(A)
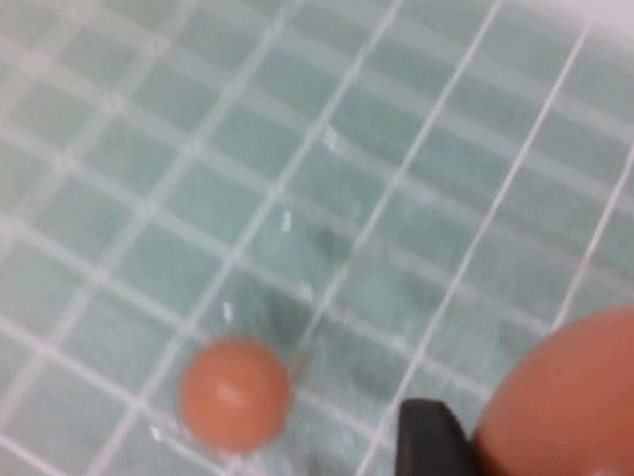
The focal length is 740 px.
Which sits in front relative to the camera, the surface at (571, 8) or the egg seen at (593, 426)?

The egg seen at (593, 426).

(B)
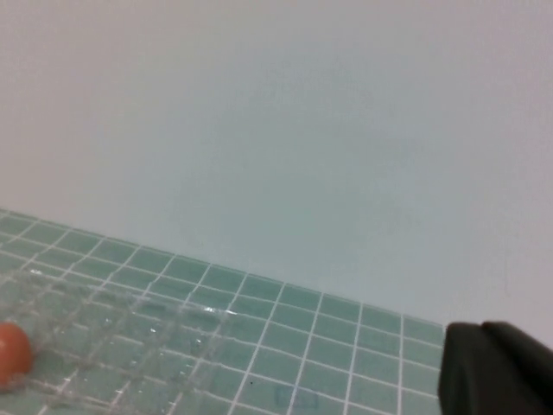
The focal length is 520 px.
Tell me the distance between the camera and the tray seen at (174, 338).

~51.5 centimeters.

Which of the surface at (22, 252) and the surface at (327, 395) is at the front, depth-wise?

The surface at (327, 395).

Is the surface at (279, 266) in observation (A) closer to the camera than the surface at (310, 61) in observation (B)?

Yes.

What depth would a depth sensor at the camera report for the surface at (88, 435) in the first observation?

~30.9 centimeters.

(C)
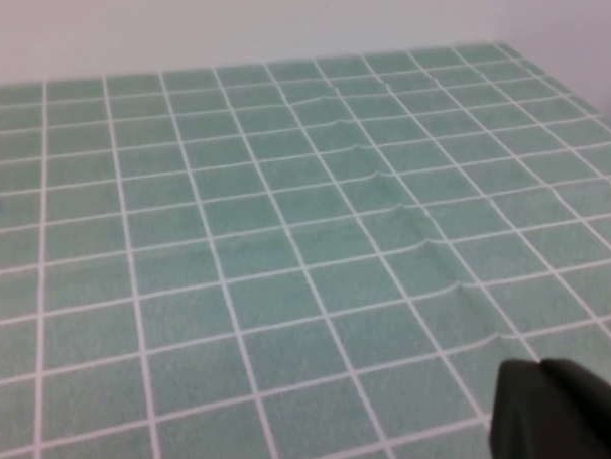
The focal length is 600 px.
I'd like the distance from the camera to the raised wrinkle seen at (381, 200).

~43.2 centimeters.

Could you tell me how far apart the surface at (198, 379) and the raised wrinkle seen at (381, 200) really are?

~19.3 centimeters.

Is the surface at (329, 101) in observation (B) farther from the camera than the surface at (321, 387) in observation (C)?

Yes.

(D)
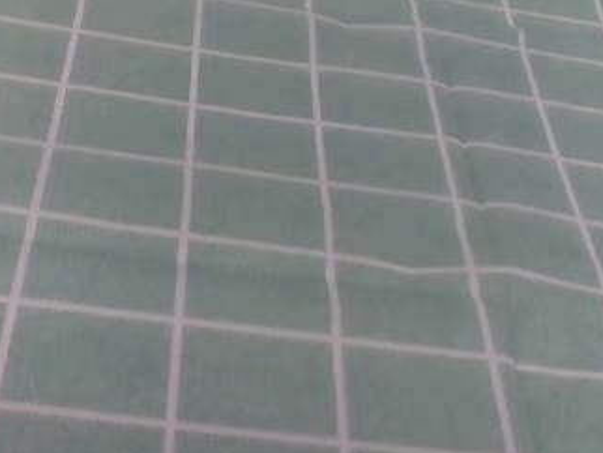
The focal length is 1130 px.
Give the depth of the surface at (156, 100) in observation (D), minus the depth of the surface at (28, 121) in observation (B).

-11.3 centimeters.

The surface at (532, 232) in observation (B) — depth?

~52.9 centimeters.

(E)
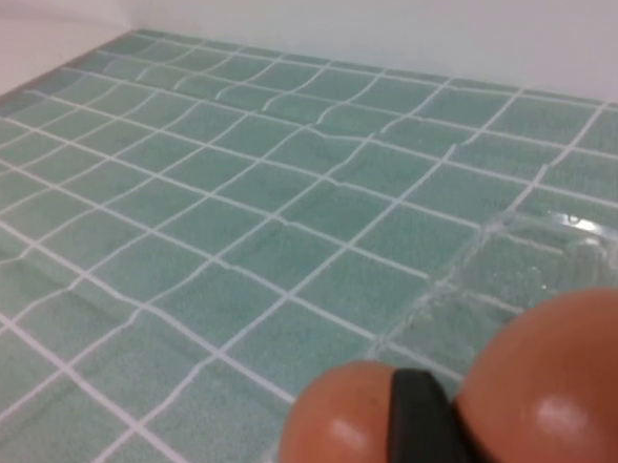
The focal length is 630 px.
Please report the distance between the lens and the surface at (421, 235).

~27.8 centimeters.

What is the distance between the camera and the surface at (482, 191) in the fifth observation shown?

~29.7 centimeters.

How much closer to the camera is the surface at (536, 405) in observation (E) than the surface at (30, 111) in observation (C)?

37.8 centimeters.

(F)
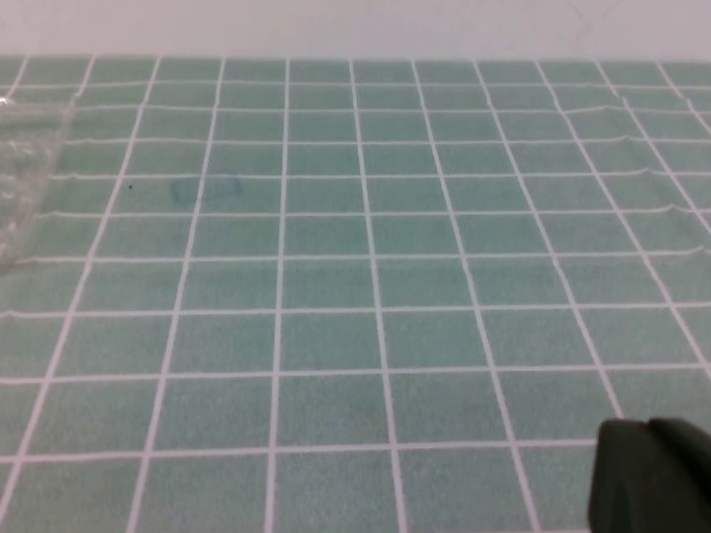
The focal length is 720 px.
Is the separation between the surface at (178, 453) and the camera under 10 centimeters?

No.

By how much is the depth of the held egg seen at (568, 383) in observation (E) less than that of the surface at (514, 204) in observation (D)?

40.2 centimeters.

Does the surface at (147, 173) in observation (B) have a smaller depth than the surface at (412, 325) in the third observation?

No.

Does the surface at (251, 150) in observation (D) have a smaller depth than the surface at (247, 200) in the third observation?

No.

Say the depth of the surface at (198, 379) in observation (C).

~30.6 centimeters.

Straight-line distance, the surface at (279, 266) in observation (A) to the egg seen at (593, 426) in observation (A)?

~25.3 centimeters.

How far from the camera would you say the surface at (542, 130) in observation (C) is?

~52.7 centimeters.

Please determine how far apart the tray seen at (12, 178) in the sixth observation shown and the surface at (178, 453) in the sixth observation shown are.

~21.7 centimeters.

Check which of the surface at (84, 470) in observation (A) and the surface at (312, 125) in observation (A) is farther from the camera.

The surface at (312, 125) in observation (A).

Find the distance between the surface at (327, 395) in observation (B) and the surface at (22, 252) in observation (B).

~37.4 centimeters.

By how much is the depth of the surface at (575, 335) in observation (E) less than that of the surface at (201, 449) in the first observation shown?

20.9 centimeters.

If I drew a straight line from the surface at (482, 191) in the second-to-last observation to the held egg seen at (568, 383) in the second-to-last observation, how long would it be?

~20.9 centimeters.

